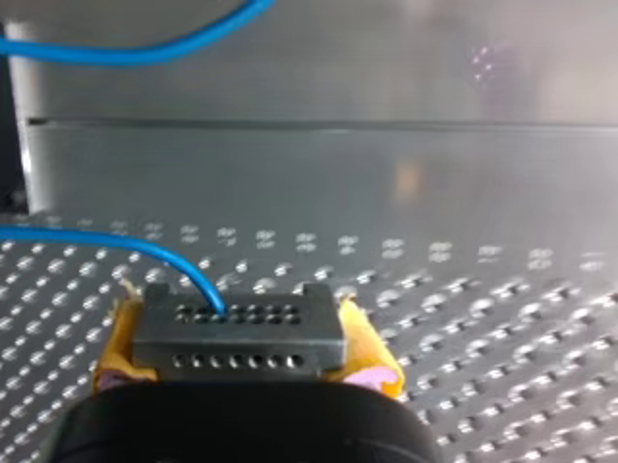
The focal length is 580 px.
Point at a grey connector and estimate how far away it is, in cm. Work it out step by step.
Pixel: (236, 325)
Endpoints: (134, 331), (342, 331)
Span in pixels = 342 − 134 = 208 px
Physical span ≈ 4.1 cm
Distance = focal length × physical span / span in pixels = 580 × 4.1 / 208 = 11.4 cm
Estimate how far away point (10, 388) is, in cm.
36.3
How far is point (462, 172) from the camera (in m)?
0.248
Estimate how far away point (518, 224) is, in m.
0.248
